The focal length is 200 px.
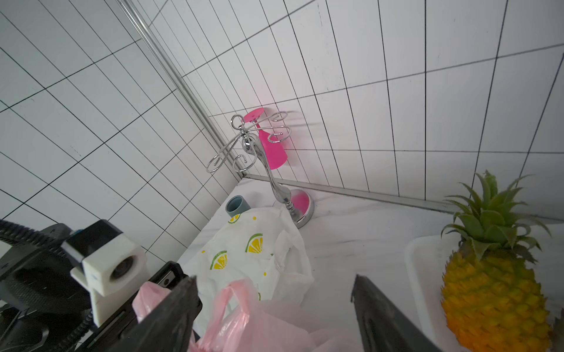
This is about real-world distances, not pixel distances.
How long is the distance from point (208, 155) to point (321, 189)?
507 mm

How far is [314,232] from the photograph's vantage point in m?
0.577

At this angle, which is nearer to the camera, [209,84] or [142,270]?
[142,270]

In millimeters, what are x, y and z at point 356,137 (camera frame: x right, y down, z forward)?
(204, -88, 490)

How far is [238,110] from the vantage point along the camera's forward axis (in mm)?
688

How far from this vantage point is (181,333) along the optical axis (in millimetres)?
80

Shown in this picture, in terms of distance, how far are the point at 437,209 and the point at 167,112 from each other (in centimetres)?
87.9

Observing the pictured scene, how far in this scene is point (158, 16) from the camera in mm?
611

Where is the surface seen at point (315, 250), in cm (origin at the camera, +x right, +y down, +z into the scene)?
(11.0, 19.0, 53.5)

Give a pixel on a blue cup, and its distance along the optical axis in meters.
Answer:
(238,206), 0.741 meters

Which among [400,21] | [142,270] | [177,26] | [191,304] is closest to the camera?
[191,304]

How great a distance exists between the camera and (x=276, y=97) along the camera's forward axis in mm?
556

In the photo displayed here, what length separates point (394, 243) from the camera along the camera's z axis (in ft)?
1.514

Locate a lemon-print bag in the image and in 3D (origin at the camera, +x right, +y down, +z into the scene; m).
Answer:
(243,250), at (-0.095, 0.215, 0.609)

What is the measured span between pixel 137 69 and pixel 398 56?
75.0cm

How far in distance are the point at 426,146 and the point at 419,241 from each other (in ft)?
0.615

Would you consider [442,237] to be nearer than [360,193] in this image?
Yes

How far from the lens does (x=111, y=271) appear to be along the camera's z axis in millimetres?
144

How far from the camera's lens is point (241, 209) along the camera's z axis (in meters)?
0.695
